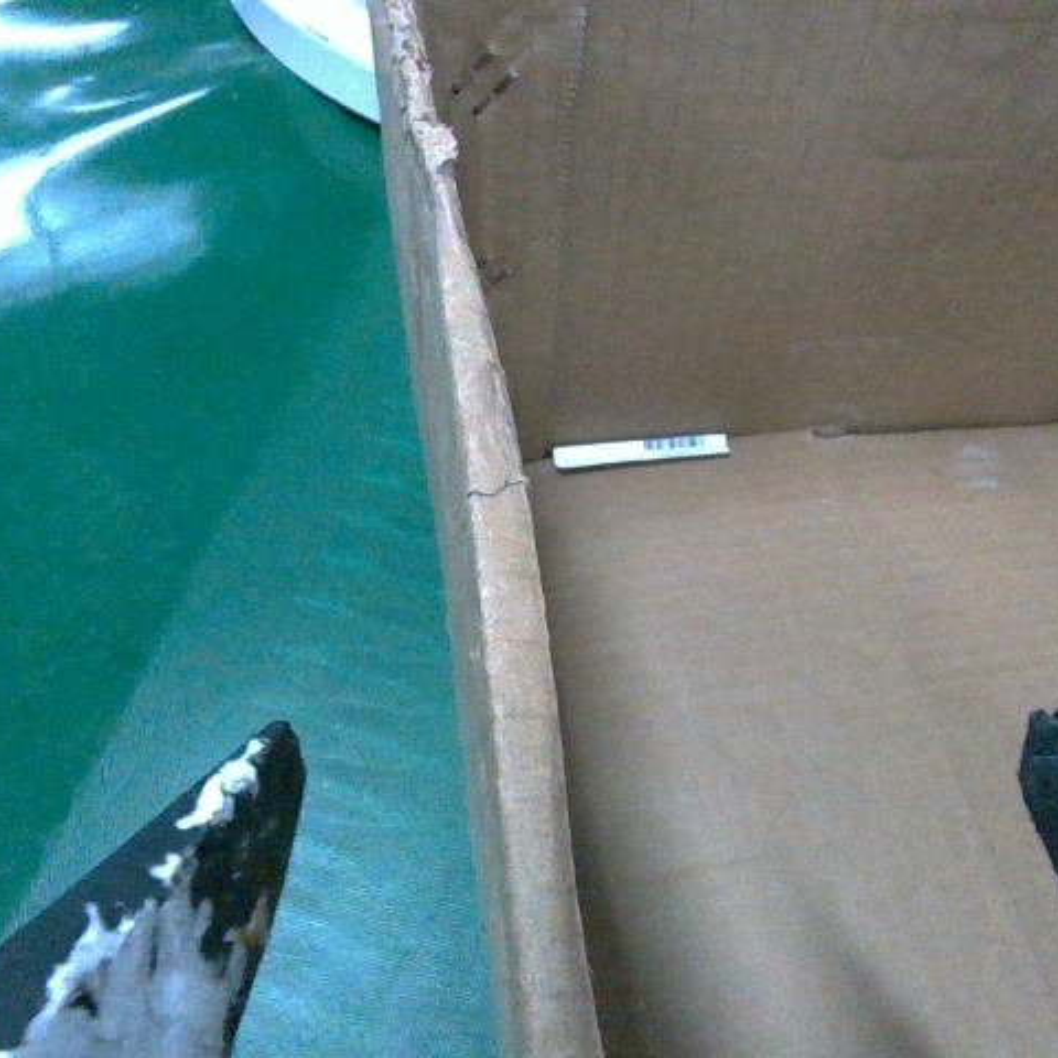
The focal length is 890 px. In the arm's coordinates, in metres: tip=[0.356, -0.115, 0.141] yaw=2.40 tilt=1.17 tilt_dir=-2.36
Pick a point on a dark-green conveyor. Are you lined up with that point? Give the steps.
Dark-green conveyor: pixel (137, 554)
Going straight down, the gripper lands at: (566, 1025)
Gap right in the picture ≈ -0.160 m
Gap up in the picture ≈ 0.156 m
Picture right, in the arm's axes = (cos(yaw), sin(yaw)) = (cos(2.40), sin(2.40)) = (-0.737, 0.675)
Picture up, in the arm's axes = (-sin(yaw), cos(yaw)) = (-0.675, -0.737)
Move = gap right * picture right + gap up * picture up = -0.160 * (-0.737, 0.675) + 0.156 * (-0.675, -0.737) = (0.013, -0.223) m
Goal = tip + move = (0.356, -0.115) + (0.013, -0.223) = (0.369, -0.338) m
Length of the move = sqrt(0.013^2 + (-0.223)^2) = 0.223 m
Lined up (within 0.02 m)? 0.223 >= 0.02, so no
